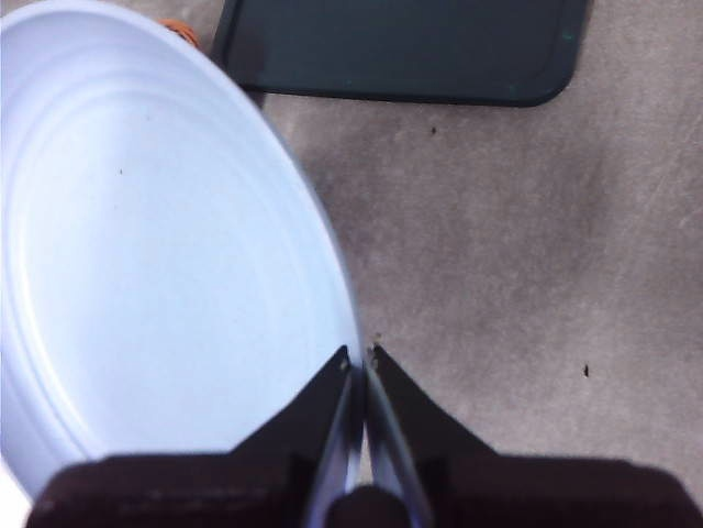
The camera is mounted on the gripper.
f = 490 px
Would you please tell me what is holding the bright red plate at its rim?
The plate is pale bluish-white, not red; dark gripper jaws are at its rim.
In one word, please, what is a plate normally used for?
Eating
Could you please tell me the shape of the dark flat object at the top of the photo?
Rectangular with rounded corners
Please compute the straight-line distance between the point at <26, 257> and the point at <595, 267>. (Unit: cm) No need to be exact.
Approximately 27 cm.
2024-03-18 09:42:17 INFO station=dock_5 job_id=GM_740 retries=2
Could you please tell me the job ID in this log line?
GM_740
